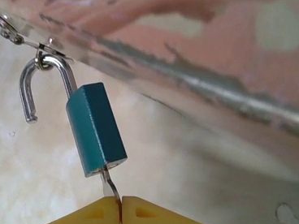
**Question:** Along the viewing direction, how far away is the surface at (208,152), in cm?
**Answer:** It's 12.5 cm away.

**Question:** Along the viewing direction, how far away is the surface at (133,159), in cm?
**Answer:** It's 14.5 cm away.

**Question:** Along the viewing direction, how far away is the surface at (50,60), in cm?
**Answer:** It's 11.1 cm away.

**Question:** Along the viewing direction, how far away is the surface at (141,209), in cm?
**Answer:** It's 8.4 cm away.

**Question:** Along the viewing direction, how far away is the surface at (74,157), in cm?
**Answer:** It's 16.9 cm away.

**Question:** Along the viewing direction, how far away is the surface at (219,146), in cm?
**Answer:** It's 12.3 cm away.

